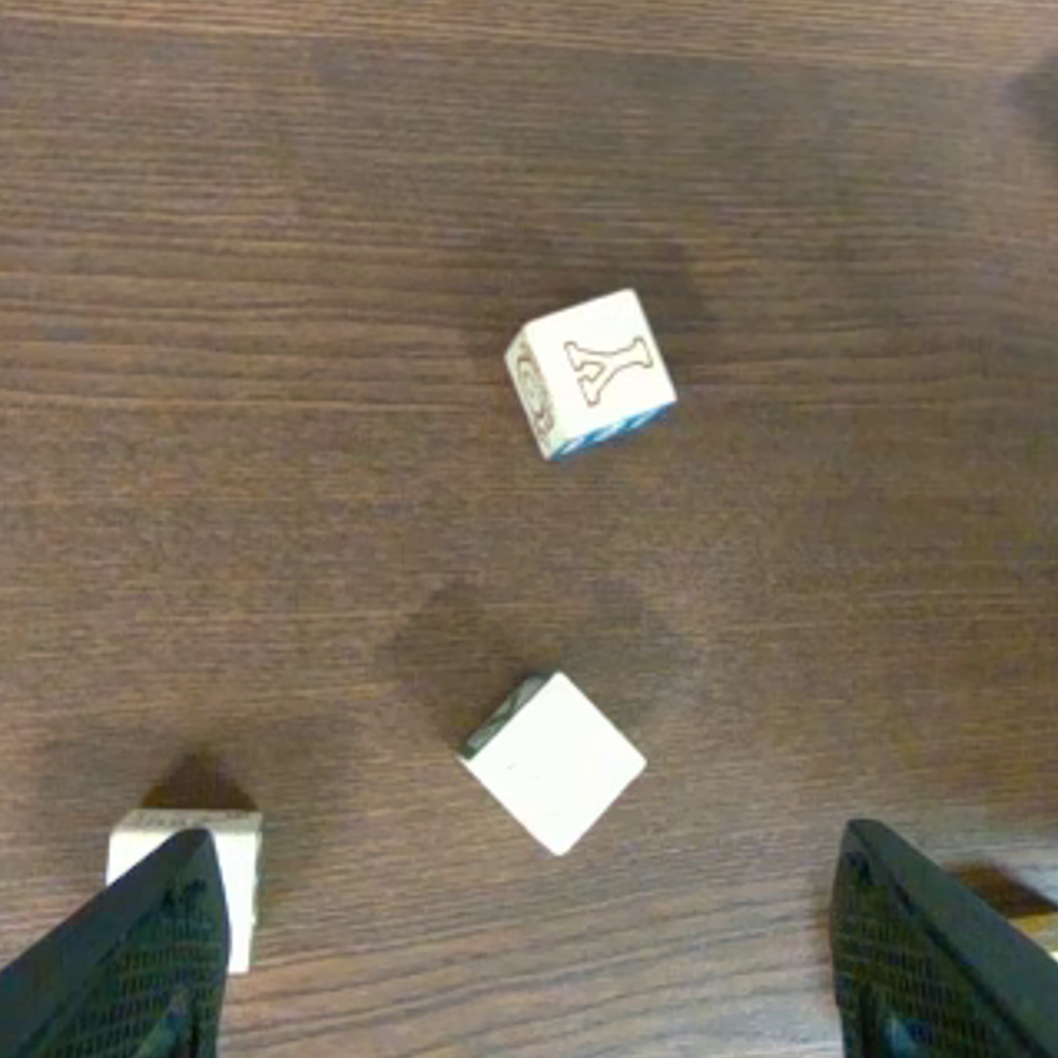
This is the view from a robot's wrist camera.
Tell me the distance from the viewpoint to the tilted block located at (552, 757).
9.7 inches or so.

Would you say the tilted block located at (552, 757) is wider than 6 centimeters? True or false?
False

